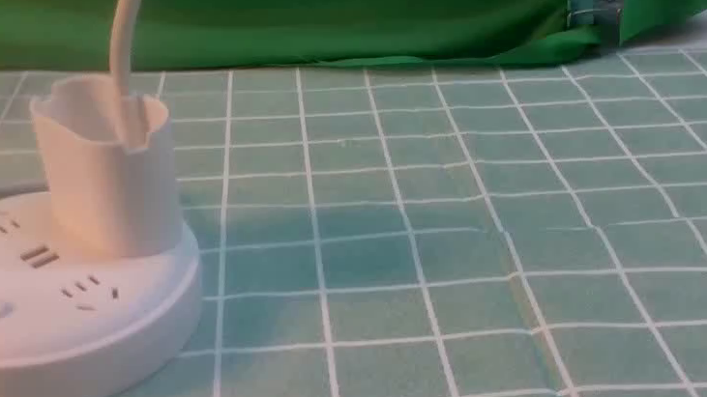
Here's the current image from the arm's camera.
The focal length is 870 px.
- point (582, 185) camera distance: 493 mm.
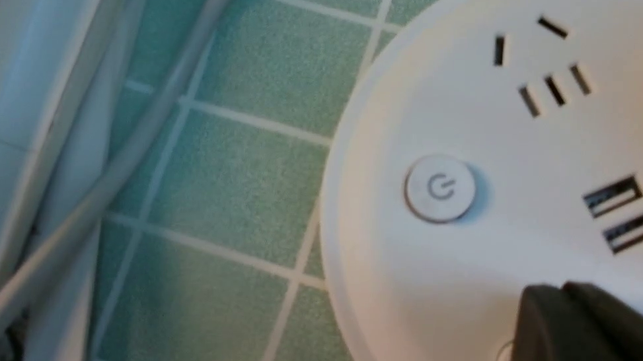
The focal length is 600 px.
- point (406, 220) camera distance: 133 mm.
